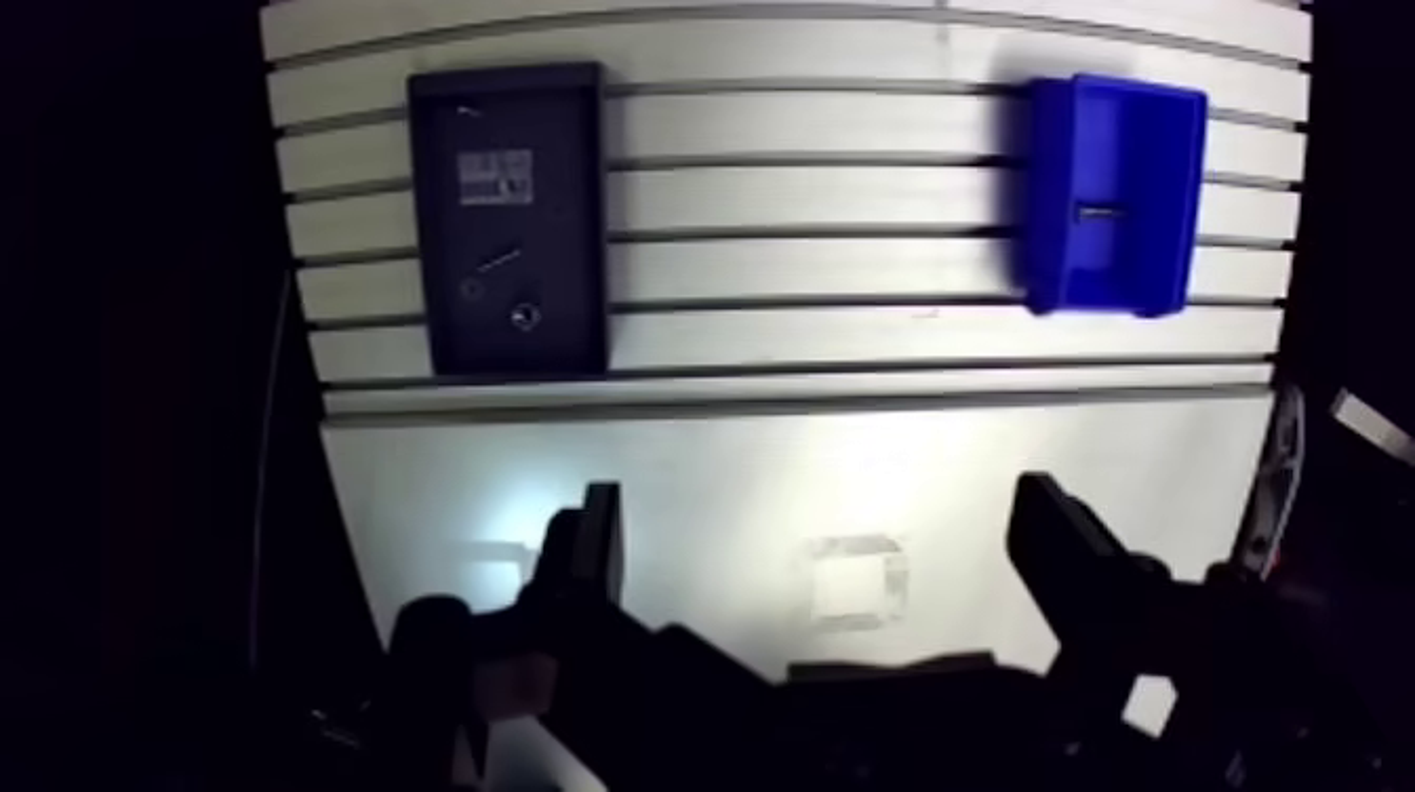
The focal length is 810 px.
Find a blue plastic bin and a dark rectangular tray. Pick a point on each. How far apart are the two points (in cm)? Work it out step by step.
Blue plastic bin: at (1169, 199), depth ≈ 46.4 cm
Dark rectangular tray: at (561, 253), depth ≈ 53.7 cm
Gap across the image ≈ 41.6 cm
Depth gap = 53.7 - 46.4 = 7.3 cm
Distance = √(gap across the image² + depth gap²) = √(41.6² + 7.3²) = 42.2 cm
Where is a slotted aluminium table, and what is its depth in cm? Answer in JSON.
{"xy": [801, 199], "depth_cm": 52.4}
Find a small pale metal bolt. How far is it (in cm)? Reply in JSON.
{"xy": [1093, 213], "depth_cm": 51.3}
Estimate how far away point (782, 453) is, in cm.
59.0
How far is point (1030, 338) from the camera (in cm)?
55.9
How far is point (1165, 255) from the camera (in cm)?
47.6
